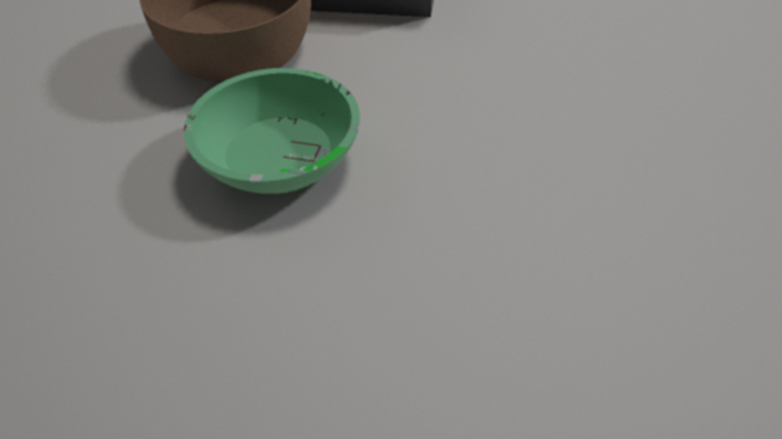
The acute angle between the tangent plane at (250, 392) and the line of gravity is 90°.
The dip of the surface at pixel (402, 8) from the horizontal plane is 90°.
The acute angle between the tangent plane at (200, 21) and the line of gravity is 90°.
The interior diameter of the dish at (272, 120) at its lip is 6cm.
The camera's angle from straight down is 43°.
